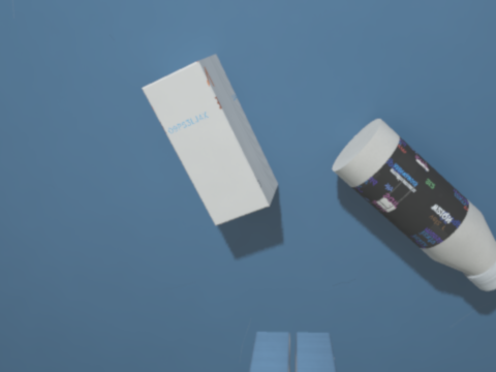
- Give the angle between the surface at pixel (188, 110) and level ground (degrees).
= 0
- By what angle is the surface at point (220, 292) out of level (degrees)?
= 0
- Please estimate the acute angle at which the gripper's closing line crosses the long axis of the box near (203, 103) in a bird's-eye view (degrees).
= 66
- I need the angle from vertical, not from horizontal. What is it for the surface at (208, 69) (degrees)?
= 1
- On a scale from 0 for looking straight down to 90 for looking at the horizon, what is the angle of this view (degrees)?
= 25
